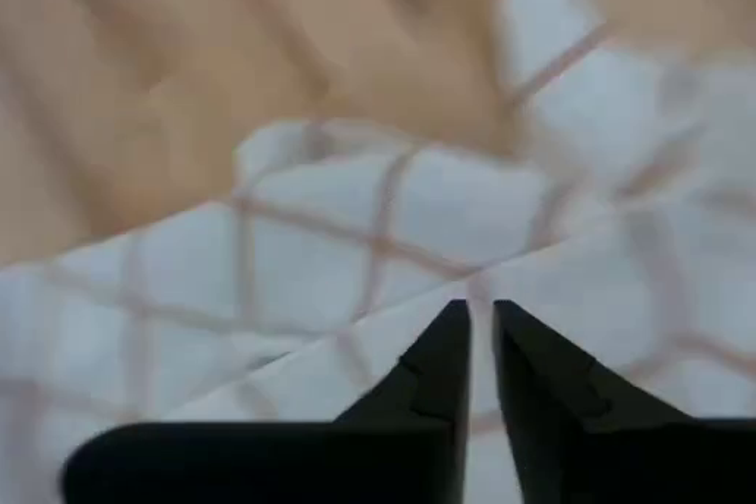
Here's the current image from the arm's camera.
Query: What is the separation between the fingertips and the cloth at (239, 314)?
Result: 13.8 centimetres
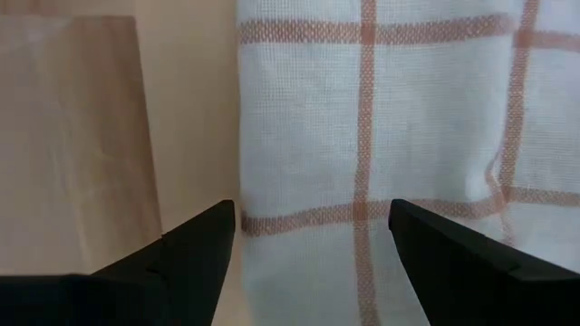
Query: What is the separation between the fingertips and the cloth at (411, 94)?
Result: 5.8 centimetres
